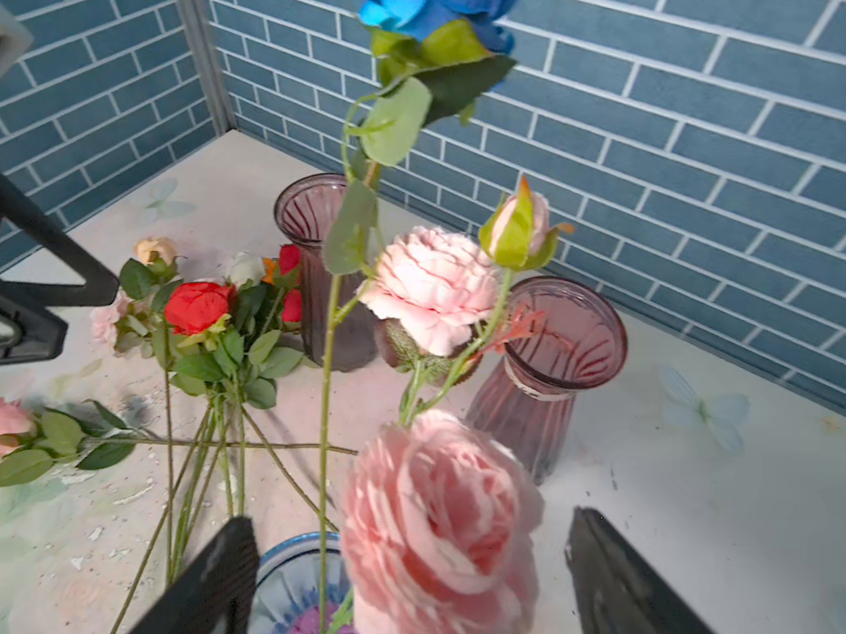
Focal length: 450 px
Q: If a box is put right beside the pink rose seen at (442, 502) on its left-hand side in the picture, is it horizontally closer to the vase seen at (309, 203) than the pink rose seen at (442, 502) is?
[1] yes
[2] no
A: 1
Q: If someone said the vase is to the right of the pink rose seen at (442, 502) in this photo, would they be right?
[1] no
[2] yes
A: 1
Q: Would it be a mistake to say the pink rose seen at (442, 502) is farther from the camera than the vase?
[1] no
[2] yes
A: 2
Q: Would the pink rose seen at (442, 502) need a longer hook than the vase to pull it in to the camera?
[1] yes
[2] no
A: 2
